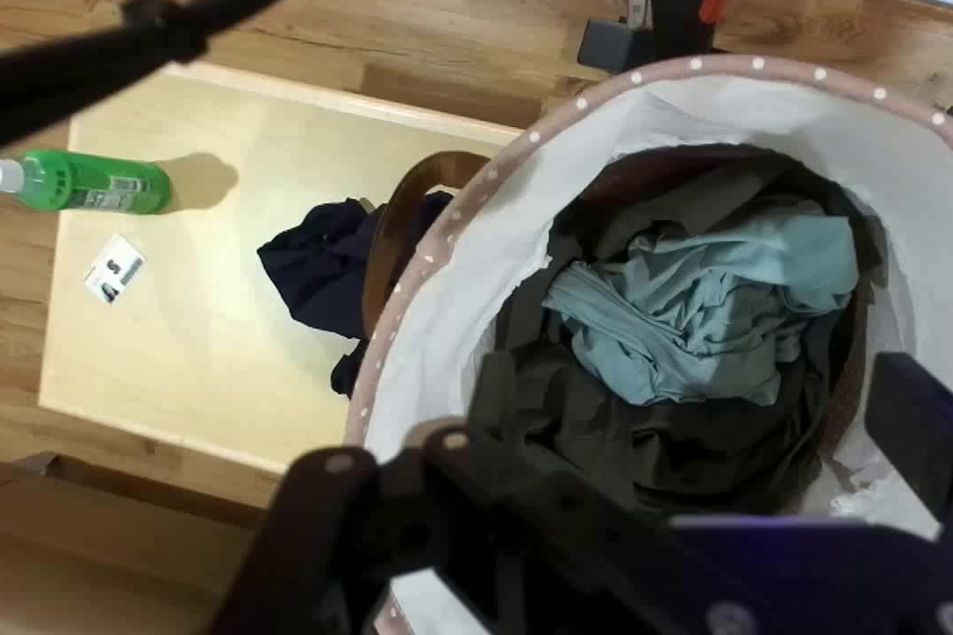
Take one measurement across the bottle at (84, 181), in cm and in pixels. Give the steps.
Real size ≈ 6.0 cm
Edges: (84, 209), (86, 154)
Size in the image = √((86 - 84)² + (209 - 154)²) = 55 px
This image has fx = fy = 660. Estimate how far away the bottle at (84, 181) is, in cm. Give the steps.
Distance = focal length × real size / size in the image = 660 × 6.0 / 55 = 72.0 cm
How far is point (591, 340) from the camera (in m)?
0.582
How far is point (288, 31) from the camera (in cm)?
126.0
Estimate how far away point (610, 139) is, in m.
0.377
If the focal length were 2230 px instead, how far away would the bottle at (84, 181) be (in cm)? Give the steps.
Distance = focal length × real size / size in the image = 2230 × 6.0 / 55 = 243.3 cm
